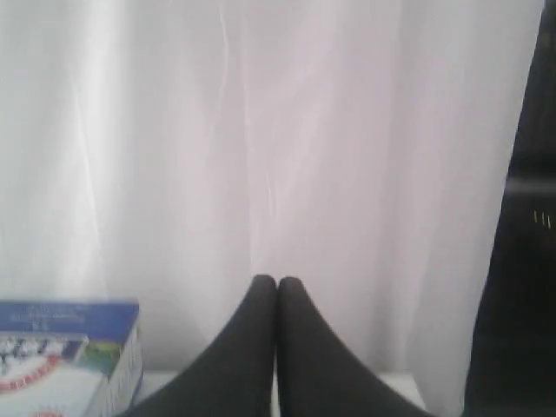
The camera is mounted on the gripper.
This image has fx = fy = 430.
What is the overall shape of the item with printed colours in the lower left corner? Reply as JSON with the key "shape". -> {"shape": "rectangular box"}
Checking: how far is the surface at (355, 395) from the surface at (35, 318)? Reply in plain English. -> Best guess: 0.614 m.
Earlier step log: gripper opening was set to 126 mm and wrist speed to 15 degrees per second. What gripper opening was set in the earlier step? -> The gripper opening was set to 126 mm.
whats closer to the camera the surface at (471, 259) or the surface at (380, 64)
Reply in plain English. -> The surface at (380, 64) is closer to the camera.
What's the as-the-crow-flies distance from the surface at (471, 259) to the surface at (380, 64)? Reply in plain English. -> 0.348 m or so.
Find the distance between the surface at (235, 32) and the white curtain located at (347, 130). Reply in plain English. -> About 0.193 m apart.
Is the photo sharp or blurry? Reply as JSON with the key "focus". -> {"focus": "blurry"}
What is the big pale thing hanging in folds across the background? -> It is a white curtain.
